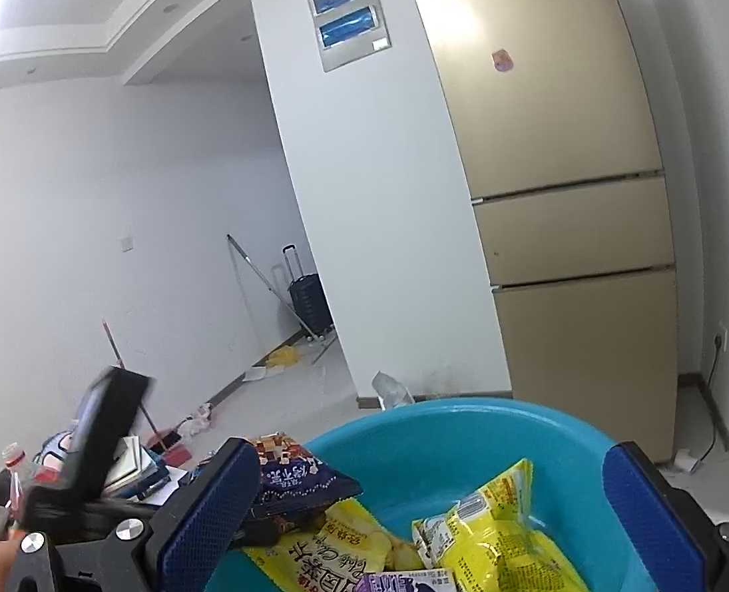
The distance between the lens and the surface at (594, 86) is 78.4 cm.
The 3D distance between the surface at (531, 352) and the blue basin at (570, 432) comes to 86.1 cm.
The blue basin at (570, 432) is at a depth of 29.6 cm.
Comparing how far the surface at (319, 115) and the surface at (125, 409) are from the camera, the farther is the surface at (319, 115).
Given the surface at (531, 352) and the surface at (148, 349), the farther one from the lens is the surface at (148, 349).
